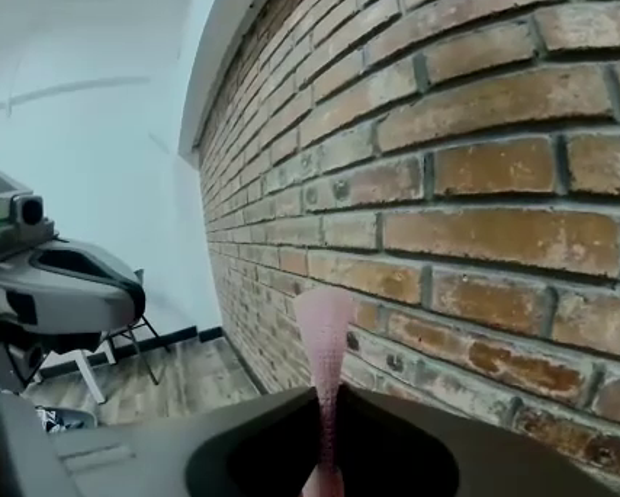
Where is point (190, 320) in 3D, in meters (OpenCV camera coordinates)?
(-0.963, 0.548, 1.590)

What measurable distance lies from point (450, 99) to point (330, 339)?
0.784ft

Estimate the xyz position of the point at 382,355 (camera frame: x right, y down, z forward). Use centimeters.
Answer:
(10.4, 15.3, 27.9)

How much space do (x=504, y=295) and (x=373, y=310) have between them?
0.170 metres

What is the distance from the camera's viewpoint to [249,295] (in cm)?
81.1

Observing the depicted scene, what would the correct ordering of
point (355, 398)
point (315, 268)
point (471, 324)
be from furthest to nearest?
point (315, 268)
point (471, 324)
point (355, 398)

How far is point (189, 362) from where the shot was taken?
128.5 centimetres

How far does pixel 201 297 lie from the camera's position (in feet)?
5.278

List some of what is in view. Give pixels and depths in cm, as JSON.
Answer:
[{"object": "cloth", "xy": [327, 355], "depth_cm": 9.4}]

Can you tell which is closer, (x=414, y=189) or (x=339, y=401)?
(x=339, y=401)

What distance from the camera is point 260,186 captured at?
574 millimetres

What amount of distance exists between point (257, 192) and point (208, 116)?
93.9 centimetres

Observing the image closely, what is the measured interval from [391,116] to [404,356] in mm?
298

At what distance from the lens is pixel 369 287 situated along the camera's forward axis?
0.290m

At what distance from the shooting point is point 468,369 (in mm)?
174

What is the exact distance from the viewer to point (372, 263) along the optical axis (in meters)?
0.282

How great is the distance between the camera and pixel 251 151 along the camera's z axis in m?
0.605

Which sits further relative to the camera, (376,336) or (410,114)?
(376,336)
